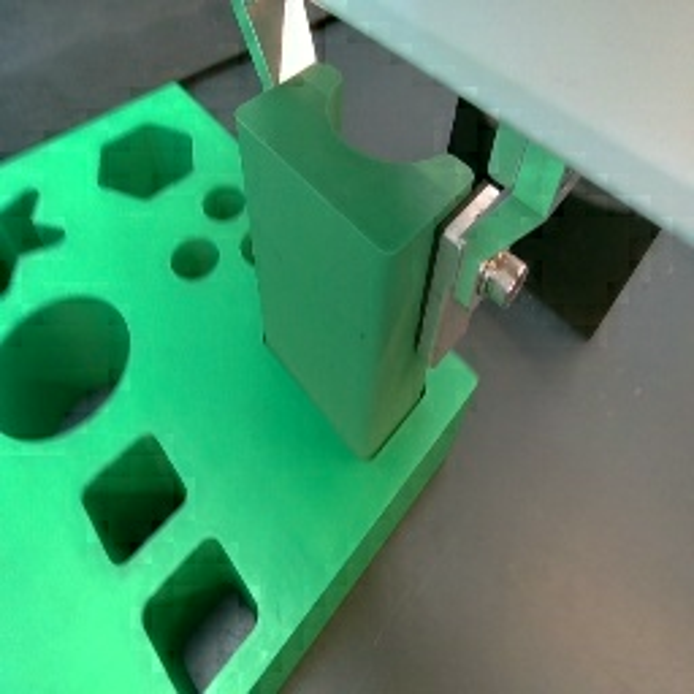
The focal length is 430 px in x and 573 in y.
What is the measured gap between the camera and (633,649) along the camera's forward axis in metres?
0.17

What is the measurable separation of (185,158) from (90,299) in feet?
0.32

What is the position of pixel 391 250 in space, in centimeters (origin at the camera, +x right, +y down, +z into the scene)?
(1.3, -1.8, 10.1)

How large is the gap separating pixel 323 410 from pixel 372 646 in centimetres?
7.6

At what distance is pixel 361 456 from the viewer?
0.15 meters

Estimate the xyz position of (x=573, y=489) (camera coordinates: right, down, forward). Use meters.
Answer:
(0.115, 0.051, 0.206)

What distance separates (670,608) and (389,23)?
21.5 cm

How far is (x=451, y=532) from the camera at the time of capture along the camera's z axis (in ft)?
0.63

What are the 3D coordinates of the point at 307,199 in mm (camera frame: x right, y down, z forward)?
(-8, -30, 114)

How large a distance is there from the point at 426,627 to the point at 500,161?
0.14m

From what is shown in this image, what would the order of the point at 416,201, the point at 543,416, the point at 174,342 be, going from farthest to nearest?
the point at 543,416
the point at 174,342
the point at 416,201

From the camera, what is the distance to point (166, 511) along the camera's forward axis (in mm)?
186

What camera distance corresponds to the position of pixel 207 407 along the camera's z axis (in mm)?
159

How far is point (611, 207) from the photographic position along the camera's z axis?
212mm

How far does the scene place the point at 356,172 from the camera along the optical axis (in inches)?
4.47

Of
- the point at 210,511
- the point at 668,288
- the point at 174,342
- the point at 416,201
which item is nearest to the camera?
the point at 416,201

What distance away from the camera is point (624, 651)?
17.4cm

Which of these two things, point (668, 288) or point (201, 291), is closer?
point (201, 291)

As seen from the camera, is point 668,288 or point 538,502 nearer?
point 538,502

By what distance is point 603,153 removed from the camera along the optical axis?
0.06 metres

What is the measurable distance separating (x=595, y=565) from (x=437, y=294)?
0.14m

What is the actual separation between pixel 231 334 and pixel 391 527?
9.1 cm
